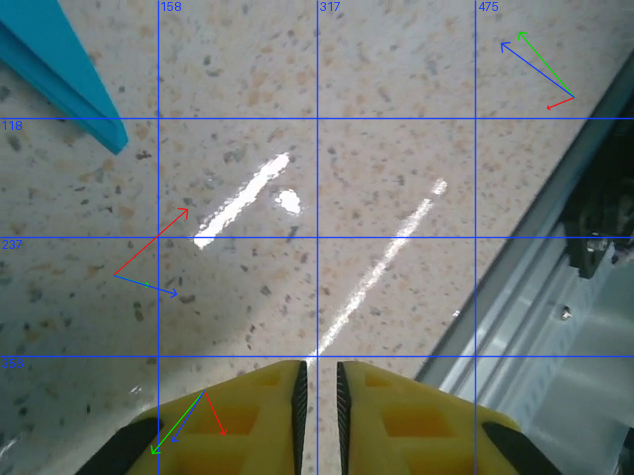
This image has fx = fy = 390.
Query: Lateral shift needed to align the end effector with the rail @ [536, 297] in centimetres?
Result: right 13.3 cm
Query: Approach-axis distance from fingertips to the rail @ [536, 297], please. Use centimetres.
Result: 13.0 cm
